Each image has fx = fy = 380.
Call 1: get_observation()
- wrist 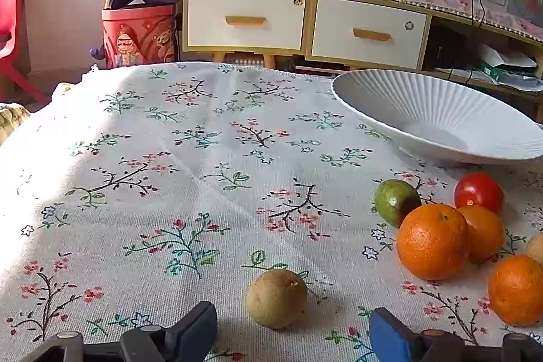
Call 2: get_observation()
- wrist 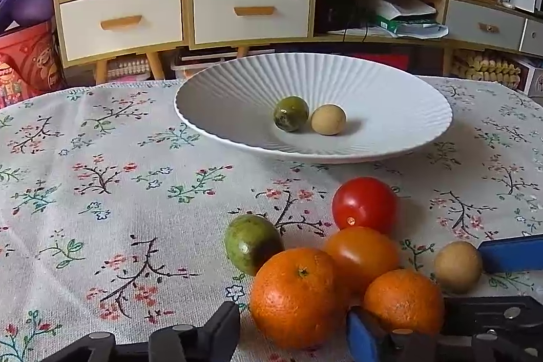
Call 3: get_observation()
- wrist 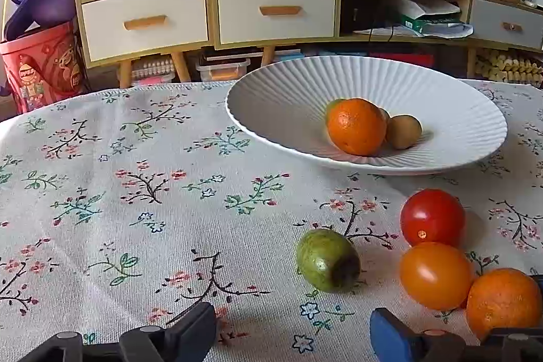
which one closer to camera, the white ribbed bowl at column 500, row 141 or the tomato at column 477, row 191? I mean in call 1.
tomato
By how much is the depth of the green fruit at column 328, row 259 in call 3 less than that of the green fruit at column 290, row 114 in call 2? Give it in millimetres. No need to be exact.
117
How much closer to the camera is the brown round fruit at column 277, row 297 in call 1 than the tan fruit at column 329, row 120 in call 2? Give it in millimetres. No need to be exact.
131
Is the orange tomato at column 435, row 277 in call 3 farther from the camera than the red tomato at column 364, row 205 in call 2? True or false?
False.
